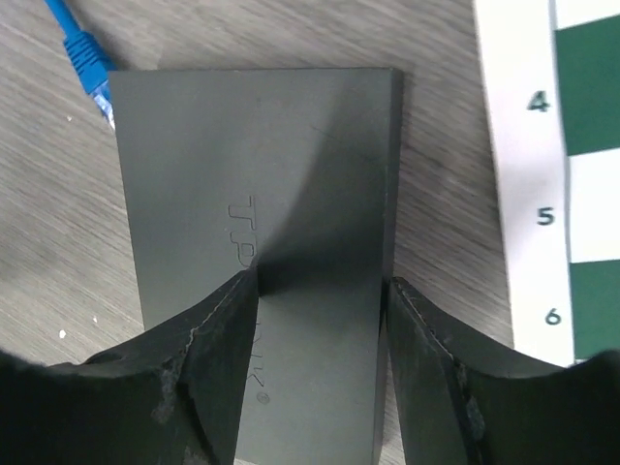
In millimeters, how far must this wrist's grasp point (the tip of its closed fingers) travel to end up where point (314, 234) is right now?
17

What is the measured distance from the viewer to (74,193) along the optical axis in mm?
203

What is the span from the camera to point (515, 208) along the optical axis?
0.449ft

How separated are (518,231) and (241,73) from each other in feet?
0.348

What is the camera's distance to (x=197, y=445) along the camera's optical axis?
0.077 m

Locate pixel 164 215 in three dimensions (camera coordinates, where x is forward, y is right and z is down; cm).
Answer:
(16.5, -5.6, -0.7)

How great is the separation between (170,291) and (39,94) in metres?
0.109

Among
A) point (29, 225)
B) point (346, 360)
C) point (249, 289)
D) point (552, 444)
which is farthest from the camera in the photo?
point (29, 225)

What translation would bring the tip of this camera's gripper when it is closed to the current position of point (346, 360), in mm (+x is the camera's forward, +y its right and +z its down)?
(7, 10, 31)

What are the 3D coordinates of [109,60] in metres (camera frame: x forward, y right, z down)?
(0.170, -0.079, -0.069)

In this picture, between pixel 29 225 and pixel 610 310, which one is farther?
pixel 29 225

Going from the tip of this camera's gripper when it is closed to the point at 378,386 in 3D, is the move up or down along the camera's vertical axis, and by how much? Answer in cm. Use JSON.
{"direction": "down", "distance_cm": 4.2}

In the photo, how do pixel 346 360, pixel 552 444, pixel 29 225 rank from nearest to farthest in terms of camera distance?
pixel 552 444
pixel 346 360
pixel 29 225

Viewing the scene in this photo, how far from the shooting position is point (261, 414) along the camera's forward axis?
179mm

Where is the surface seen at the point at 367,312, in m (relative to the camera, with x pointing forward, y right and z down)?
(0.147, 0.021, 0.028)

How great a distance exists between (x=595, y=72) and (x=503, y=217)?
0.050 metres

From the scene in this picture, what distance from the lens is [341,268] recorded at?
5.74 inches

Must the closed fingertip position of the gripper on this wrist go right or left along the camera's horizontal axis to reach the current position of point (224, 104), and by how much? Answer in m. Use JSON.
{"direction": "left", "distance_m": 0.033}

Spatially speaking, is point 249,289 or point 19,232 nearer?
point 249,289

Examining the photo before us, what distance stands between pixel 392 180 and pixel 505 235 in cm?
4.3

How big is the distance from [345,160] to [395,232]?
3.8cm

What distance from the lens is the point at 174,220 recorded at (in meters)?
0.164

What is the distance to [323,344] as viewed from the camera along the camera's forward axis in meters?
0.158

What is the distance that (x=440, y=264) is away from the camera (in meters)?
0.153

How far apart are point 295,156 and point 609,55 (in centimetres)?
9.7

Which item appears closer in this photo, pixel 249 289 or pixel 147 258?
pixel 249 289

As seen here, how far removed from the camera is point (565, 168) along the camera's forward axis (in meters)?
0.128
